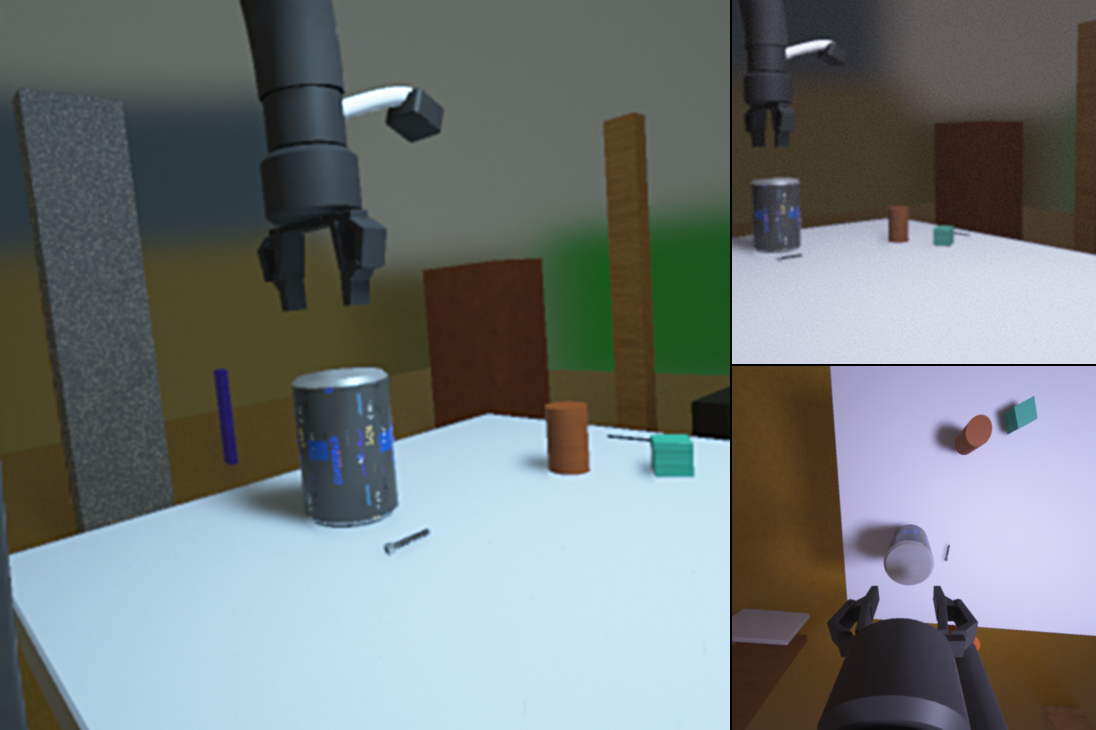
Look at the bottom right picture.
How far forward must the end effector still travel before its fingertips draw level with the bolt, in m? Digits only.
0.156
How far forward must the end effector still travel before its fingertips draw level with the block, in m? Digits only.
0.134
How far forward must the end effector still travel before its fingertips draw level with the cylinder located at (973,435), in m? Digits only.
0.105
